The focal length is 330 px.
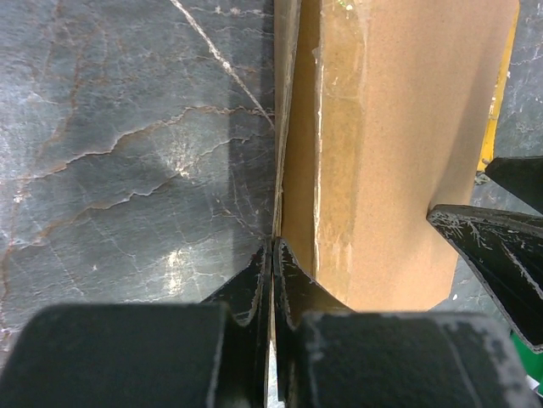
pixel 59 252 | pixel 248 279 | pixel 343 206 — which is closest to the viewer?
pixel 248 279

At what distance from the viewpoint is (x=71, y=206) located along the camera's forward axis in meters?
0.120

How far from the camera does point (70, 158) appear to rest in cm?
11.5

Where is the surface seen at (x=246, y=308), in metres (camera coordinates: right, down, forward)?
(-0.007, 0.024, 0.077)

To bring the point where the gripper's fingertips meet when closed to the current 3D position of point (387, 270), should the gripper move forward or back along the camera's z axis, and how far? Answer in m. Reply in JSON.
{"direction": "forward", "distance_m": 0.037}

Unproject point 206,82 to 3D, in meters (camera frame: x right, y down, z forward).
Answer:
(-0.028, -0.049, 0.132)

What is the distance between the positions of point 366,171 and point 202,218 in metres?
0.077

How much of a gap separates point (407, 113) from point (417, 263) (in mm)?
96

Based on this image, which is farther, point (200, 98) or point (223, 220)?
point (223, 220)

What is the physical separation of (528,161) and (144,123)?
217mm

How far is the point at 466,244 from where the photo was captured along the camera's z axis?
0.175m

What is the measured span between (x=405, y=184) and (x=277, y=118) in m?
0.075

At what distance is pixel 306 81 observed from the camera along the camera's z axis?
0.128m

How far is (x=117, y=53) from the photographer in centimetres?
11.3

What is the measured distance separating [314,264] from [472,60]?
13.0 centimetres

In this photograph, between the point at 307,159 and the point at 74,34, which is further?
the point at 307,159

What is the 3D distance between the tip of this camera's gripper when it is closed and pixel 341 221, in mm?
34

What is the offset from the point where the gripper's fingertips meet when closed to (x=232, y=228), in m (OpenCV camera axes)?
(-0.019, -0.008, 0.011)

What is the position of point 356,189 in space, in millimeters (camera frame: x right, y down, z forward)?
(36, -7, 152)

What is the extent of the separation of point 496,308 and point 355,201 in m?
0.360

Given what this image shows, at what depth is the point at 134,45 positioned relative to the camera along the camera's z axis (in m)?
0.115

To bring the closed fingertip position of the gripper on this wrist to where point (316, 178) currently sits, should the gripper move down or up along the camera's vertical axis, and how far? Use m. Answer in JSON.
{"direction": "up", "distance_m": 0.030}

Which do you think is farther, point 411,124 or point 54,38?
point 411,124

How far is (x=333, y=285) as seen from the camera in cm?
16.2

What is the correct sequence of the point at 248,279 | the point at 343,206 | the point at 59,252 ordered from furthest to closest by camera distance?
the point at 343,206 → the point at 59,252 → the point at 248,279

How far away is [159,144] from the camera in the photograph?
0.426 feet

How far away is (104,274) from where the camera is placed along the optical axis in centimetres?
13.4
